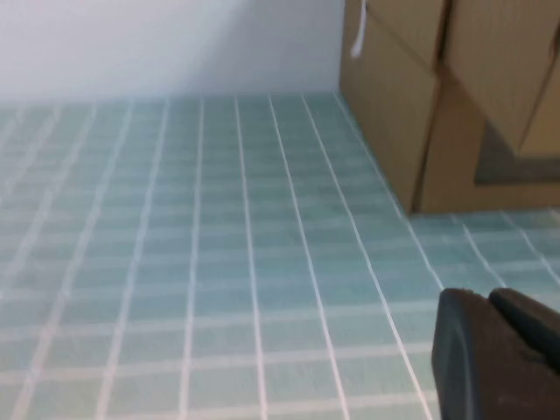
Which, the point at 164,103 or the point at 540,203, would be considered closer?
the point at 540,203

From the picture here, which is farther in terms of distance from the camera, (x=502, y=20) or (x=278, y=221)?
(x=278, y=221)

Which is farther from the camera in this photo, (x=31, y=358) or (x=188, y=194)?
(x=188, y=194)

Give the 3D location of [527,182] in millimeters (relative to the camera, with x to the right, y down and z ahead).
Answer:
(221, -29, 484)

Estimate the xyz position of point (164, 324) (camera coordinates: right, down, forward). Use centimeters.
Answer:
(-8.3, 7.8, 37.8)

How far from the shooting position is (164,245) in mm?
460

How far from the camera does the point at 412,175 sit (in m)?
0.479

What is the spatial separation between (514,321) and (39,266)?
0.412 m

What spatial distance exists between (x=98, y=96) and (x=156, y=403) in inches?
21.26

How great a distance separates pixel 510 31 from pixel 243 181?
304mm

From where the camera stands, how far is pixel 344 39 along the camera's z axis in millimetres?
725

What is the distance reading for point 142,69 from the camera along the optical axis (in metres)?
0.735

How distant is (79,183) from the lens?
1.808 feet

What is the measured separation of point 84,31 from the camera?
0.696 m

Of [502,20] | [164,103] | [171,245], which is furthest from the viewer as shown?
[164,103]

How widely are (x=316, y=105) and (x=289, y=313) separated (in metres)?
0.413

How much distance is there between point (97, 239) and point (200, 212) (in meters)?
0.095

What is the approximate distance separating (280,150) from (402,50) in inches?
7.15

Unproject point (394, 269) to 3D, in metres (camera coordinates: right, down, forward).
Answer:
(0.091, 0.044, 0.429)

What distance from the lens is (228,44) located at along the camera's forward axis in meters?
0.730

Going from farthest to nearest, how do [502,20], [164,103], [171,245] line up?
[164,103] > [171,245] > [502,20]

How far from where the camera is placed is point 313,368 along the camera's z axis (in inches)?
13.50

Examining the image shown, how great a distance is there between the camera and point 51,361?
34.9cm
